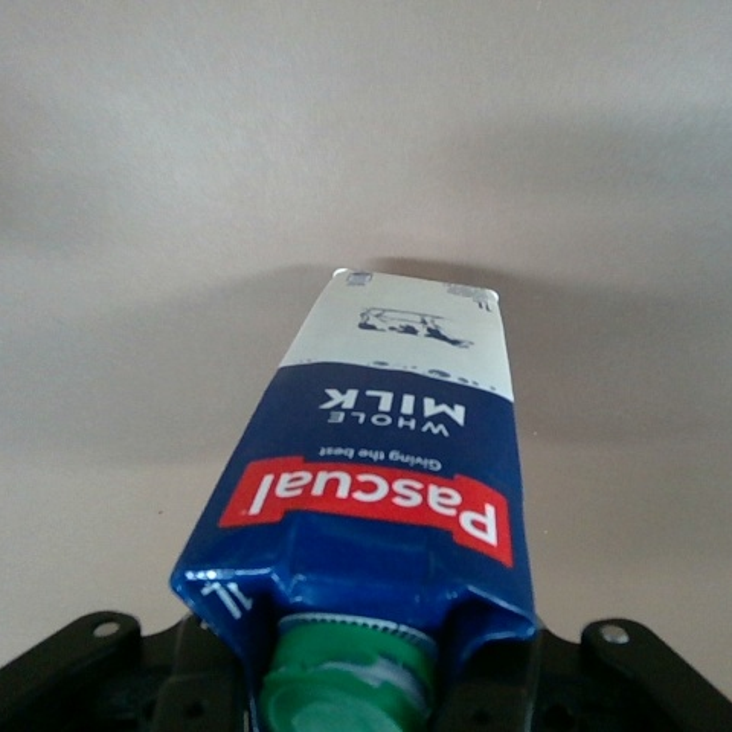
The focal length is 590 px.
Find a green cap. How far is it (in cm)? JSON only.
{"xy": [346, 671], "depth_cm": 10.4}
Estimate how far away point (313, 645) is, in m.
0.11
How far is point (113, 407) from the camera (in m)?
0.34
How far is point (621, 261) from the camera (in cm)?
30.5
